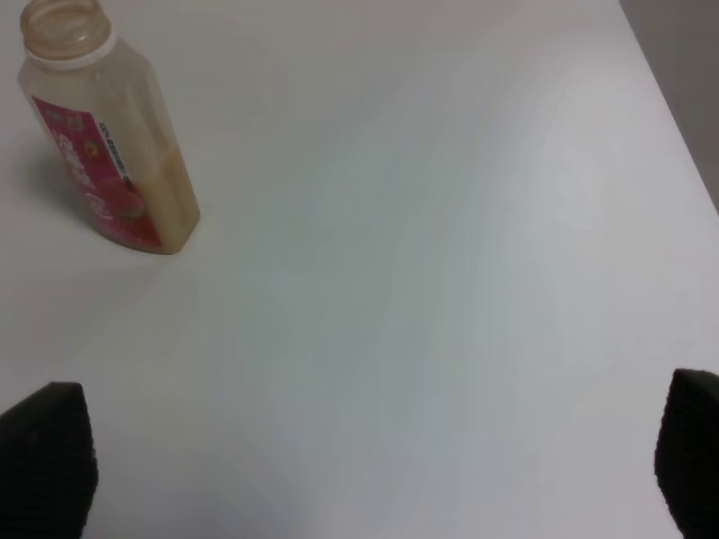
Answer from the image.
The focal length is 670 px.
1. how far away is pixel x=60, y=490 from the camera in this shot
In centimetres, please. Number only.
10.7
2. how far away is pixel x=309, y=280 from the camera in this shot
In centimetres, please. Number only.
41.8
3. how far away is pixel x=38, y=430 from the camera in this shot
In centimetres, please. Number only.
10.0
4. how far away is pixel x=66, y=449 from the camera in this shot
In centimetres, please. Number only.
11.0
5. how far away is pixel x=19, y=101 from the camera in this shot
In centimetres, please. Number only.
52.2
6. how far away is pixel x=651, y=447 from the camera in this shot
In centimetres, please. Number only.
35.2
